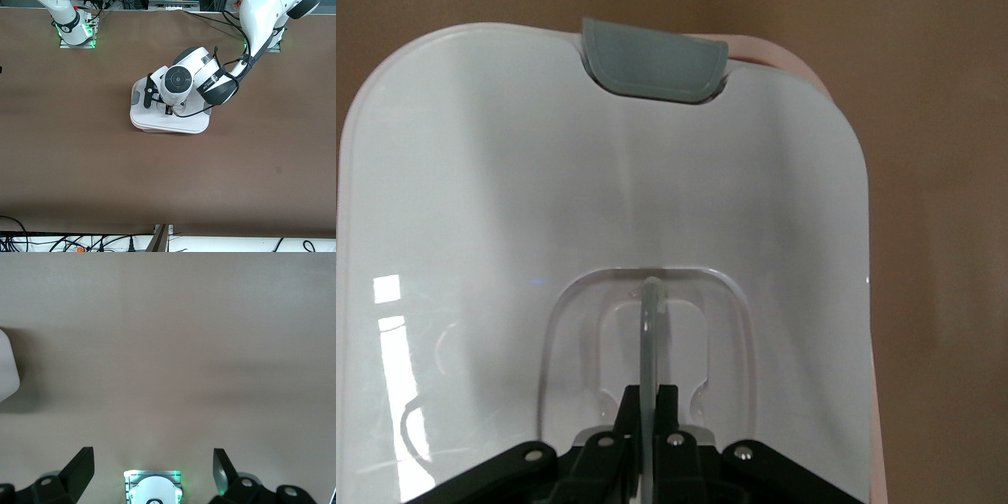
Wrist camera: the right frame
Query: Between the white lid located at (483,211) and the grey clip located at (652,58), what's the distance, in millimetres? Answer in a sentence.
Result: The straight-line distance between the white lid located at (483,211) and the grey clip located at (652,58) is 108 millimetres.
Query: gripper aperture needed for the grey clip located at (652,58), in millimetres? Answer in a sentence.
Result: The estimated width of the grey clip located at (652,58) is 31 millimetres.
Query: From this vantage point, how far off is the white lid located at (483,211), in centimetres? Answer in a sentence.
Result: The camera is separated from the white lid located at (483,211) by 19.2 centimetres.
